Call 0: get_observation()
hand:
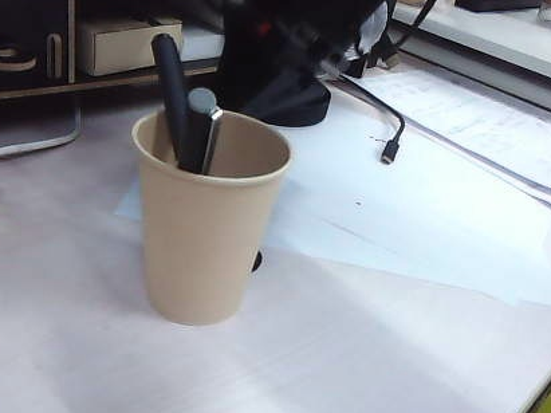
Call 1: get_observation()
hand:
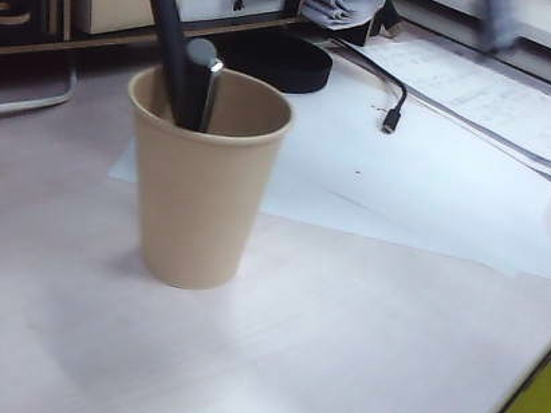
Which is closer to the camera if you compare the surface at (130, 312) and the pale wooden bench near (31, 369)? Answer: The pale wooden bench near (31, 369)
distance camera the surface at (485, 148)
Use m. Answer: Approx. 0.535 meters
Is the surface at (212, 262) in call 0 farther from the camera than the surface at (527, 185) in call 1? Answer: Nope
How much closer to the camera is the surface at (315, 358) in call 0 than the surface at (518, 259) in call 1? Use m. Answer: 0.089 meters
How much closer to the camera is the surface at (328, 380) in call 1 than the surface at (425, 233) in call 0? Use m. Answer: 0.161 meters
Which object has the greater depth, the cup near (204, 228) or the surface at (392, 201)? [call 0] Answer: The surface at (392, 201)
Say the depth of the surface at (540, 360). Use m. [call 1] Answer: Approx. 0.323 meters
